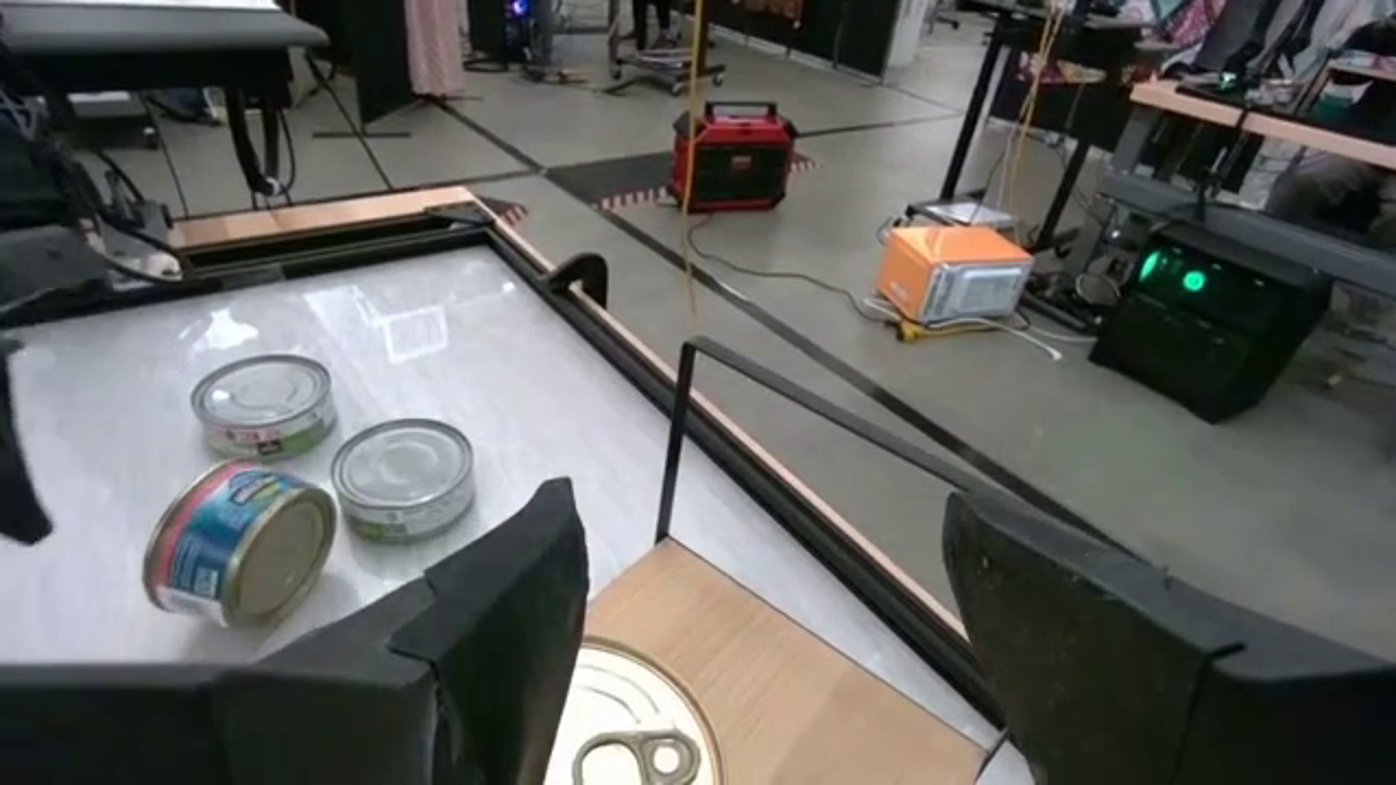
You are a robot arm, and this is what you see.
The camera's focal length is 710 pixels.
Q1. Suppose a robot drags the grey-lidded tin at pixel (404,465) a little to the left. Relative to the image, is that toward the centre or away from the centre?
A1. away from the centre

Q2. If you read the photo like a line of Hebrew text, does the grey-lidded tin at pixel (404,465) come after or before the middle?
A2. after

